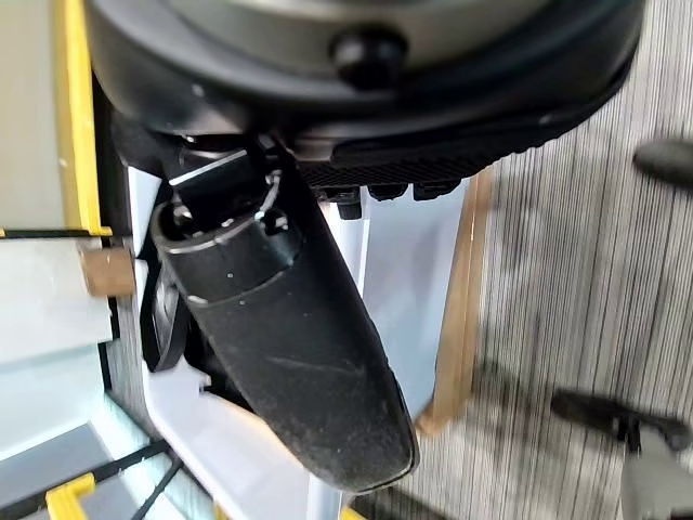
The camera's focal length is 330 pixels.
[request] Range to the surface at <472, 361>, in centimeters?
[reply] Somewhere near 65.8 centimeters.
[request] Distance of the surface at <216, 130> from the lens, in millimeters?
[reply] Roughly 52 millimeters.
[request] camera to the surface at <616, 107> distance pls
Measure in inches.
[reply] It's roughly 19.0 inches from the lens.
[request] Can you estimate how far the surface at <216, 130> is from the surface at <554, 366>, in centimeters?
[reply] Straight line: 68.1 centimeters.
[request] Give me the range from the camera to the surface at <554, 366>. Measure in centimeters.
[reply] Maybe 57.5 centimeters.
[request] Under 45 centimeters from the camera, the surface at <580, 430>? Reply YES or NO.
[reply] NO
